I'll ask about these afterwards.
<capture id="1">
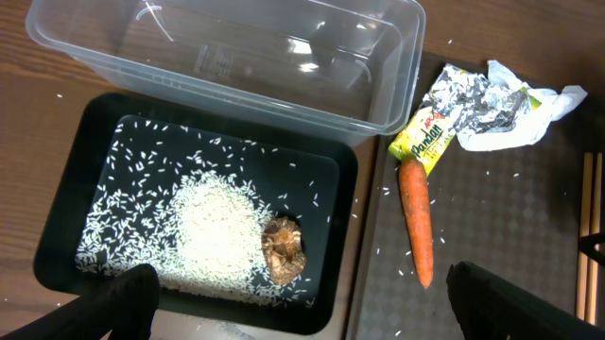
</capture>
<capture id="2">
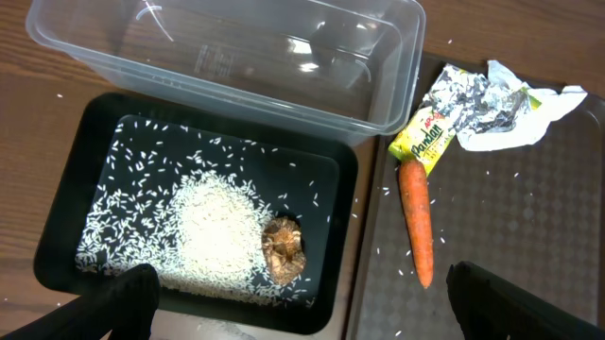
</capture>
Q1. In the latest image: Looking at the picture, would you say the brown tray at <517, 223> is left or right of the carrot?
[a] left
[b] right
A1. [b]

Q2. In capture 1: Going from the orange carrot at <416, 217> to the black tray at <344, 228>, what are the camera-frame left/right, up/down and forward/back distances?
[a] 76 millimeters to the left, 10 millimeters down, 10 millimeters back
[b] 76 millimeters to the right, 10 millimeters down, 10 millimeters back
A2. [a]

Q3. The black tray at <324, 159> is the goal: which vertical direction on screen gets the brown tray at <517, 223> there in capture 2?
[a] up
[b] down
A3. [a]

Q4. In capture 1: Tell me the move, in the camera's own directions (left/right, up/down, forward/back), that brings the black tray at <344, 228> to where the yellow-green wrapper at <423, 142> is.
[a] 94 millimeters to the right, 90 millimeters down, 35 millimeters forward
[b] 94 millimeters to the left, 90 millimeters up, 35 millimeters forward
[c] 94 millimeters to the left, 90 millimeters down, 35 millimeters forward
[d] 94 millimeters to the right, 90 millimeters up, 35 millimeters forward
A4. [d]

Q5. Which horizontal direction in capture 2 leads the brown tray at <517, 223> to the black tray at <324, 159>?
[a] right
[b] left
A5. [b]

